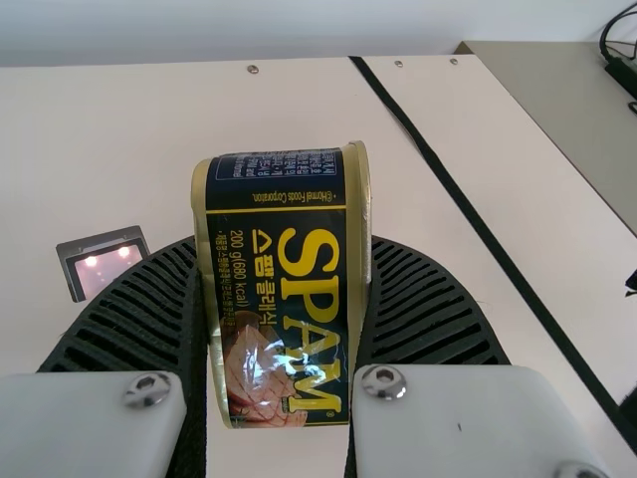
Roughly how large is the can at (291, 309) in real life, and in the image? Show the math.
Actual size ≈ 8.5 cm
Edges: (276, 151), (303, 425)
Size in the image = √((303 - 276)² + (425 - 151)²) = 275 px
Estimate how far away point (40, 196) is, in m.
0.306
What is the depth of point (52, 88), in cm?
36.1
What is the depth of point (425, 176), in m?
0.485
